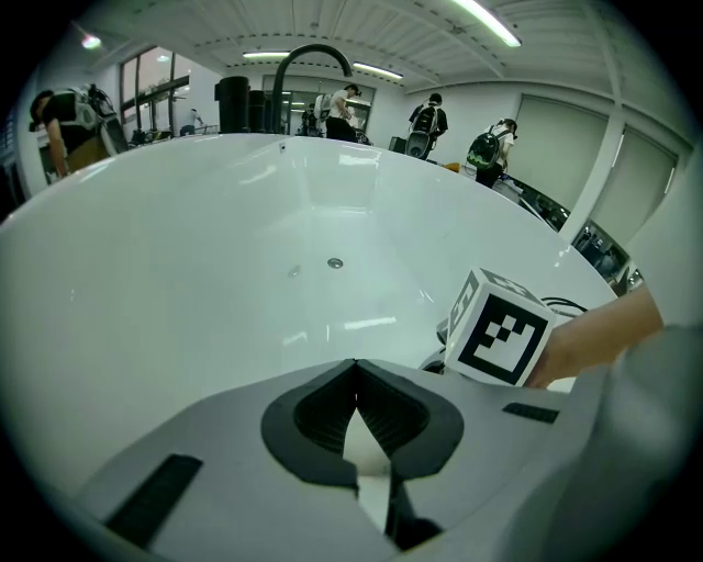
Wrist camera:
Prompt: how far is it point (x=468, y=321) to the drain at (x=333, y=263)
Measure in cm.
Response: About 59.8 cm apart.

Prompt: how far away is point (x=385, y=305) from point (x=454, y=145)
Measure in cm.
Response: Somewhere around 417.0 cm.

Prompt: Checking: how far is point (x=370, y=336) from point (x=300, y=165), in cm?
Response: The distance is about 99.3 cm.

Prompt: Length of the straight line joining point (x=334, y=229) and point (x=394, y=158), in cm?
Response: They're about 59.2 cm apart.

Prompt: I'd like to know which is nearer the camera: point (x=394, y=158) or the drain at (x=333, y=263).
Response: The drain at (x=333, y=263) is in front.

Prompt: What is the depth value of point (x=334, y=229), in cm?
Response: Point (x=334, y=229) sits about 85.3 cm away.

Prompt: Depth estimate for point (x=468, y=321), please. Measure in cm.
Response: Close to 10.2 cm.

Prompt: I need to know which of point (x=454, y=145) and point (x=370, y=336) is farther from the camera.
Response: It would be point (x=454, y=145).

